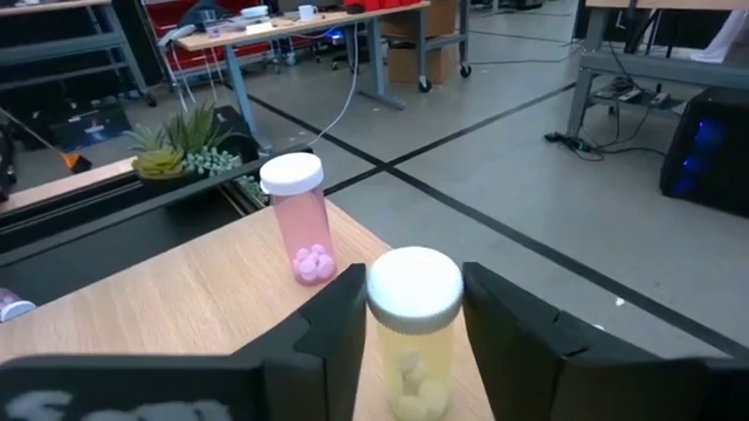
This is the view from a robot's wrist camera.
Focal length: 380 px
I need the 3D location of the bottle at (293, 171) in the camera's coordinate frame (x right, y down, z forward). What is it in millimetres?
(-35, -17, 159)
